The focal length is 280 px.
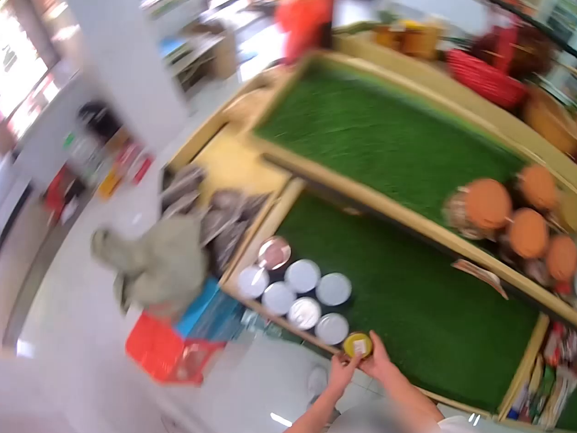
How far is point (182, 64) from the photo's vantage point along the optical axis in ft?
5.674

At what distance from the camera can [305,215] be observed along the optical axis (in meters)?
1.158

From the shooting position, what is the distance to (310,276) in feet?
2.676

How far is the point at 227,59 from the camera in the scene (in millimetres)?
2155

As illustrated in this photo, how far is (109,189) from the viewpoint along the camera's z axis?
1693 mm

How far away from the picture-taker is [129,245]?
883 mm

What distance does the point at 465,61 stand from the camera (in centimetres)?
55.6

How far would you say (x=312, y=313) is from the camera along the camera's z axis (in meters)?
0.757

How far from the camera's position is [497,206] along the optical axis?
0.412 metres

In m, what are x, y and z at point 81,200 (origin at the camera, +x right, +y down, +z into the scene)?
(-1.519, -0.127, 1.651)

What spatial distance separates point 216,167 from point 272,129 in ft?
2.042

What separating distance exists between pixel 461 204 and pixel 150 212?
188.8 centimetres

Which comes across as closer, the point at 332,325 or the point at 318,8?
the point at 318,8

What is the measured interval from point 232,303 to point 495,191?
926 mm

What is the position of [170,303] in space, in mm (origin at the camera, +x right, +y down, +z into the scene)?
(-407, 292, 867)

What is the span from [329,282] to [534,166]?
0.648 meters

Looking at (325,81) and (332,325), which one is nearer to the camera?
(325,81)

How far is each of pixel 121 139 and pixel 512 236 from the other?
207.0 centimetres

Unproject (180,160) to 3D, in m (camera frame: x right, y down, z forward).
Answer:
(-0.490, -0.251, 1.188)

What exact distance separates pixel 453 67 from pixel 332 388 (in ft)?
2.983
